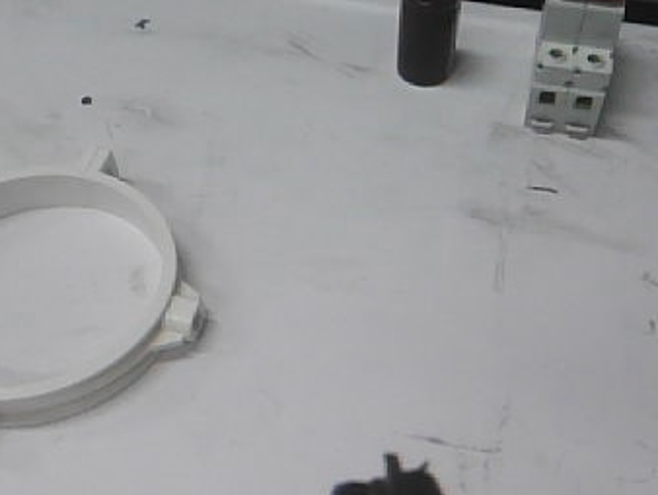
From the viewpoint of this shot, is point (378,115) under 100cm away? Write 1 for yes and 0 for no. 1
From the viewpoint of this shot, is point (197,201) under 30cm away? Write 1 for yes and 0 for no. 0
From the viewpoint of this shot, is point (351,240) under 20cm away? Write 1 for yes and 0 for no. 0
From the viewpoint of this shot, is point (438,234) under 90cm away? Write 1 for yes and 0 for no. 1
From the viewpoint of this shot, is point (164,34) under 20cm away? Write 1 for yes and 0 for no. 0
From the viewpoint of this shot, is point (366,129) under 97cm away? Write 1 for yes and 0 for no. 1
